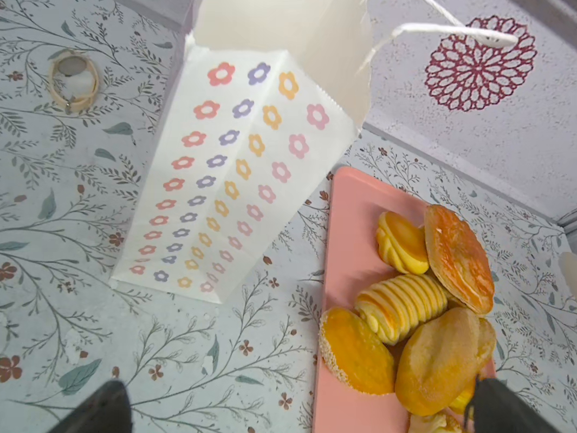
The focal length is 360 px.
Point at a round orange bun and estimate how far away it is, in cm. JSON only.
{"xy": [457, 255], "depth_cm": 46.8}
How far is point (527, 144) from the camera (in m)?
0.72
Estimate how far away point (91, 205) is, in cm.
37.5
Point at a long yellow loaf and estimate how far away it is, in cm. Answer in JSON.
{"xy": [407, 300], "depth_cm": 43.6}
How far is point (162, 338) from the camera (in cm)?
34.4
